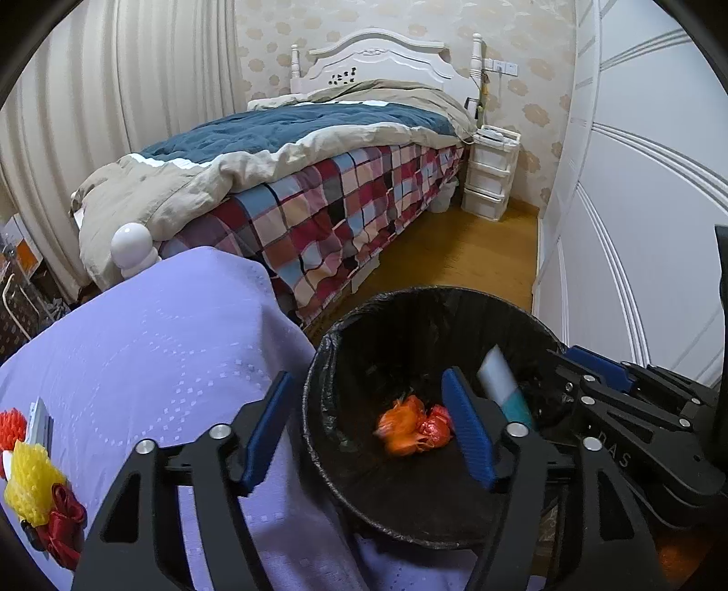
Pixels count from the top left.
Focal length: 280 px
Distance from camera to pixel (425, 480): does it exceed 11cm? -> Yes.
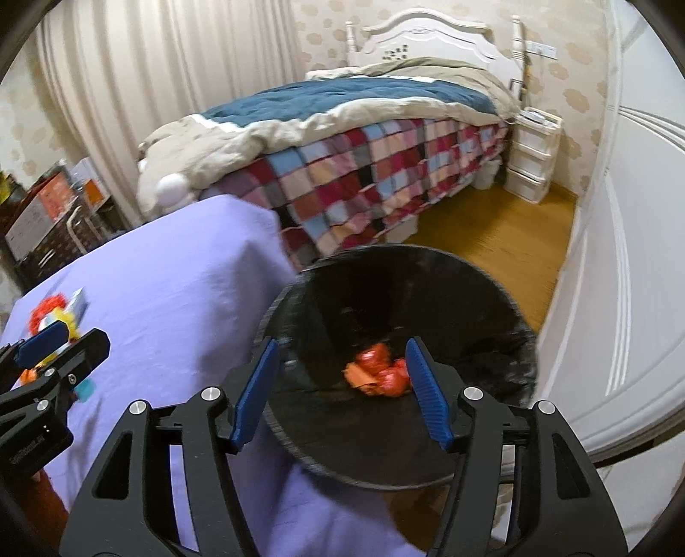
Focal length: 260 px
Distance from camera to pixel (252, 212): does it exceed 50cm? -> No.
